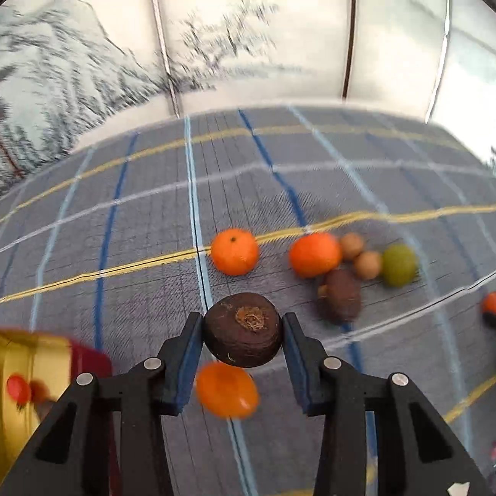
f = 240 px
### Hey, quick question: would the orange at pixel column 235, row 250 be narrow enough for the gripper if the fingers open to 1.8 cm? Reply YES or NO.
NO

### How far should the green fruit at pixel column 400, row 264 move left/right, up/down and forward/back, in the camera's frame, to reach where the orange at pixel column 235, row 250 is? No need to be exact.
14 cm to the left, 1 cm up, 2 cm forward

